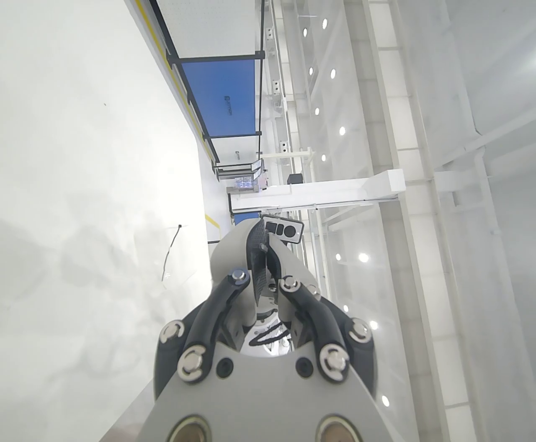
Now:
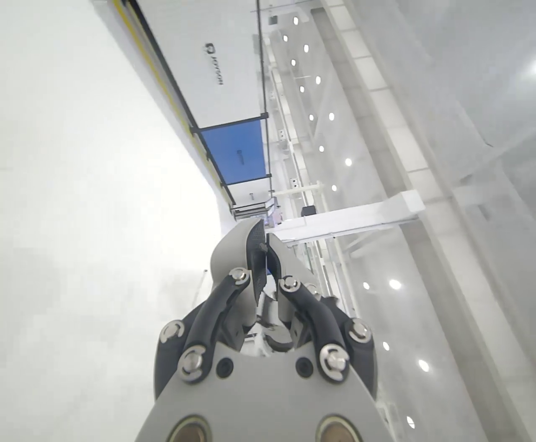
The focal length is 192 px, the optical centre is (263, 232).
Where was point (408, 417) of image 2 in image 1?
hidden
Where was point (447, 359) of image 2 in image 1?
[397, 326]
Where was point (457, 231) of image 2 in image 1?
[431, 214]
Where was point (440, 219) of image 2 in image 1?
[418, 201]
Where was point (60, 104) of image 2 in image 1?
out of view
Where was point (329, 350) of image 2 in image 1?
on the gripper
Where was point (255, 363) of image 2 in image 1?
on the gripper
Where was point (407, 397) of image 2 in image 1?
hidden
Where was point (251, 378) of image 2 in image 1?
on the gripper
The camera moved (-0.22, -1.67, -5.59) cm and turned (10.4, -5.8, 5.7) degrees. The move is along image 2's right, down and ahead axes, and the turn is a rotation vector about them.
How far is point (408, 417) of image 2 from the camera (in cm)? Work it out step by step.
Match in image 1: hidden, so can't triangulate
Depth ≈ 317.8 cm
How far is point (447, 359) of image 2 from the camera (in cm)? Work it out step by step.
Match in image 1: (397, 326)
Lens distortion: too large to triangulate
Depth ≈ 242.2 cm
